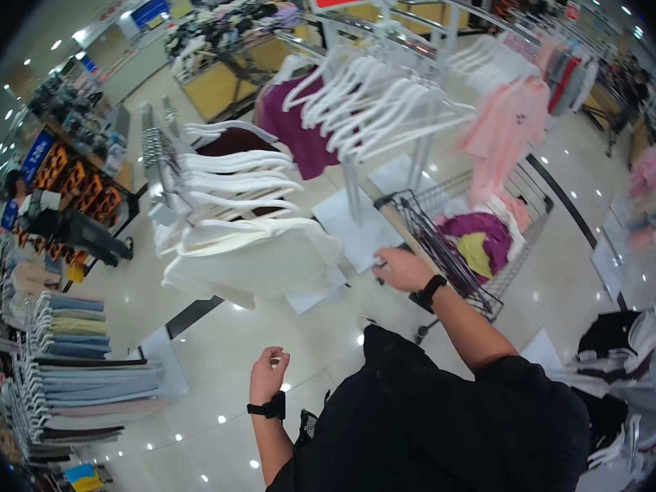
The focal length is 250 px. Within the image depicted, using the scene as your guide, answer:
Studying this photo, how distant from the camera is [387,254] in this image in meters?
0.54

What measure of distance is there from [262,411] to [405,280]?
400mm

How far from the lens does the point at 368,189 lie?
5.838 ft

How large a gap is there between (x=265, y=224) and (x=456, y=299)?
377 mm

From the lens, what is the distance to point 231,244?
43.9cm

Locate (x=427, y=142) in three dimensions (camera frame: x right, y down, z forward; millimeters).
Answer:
(572, -604, 1290)

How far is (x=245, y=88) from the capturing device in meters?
2.03

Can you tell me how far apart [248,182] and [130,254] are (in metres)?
2.35

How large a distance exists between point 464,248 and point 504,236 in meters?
0.20

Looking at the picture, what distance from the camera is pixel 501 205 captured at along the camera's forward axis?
966mm

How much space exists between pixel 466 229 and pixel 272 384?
854 mm

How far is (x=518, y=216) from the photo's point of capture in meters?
1.02

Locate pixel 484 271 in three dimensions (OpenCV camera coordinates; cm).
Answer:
(66.3, 10.2, 91.8)

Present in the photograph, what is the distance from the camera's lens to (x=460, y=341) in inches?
15.89

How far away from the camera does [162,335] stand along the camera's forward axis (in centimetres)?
161.3

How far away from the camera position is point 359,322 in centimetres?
148.6

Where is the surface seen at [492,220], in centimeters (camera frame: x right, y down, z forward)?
(73.2, -11.9, 94.5)
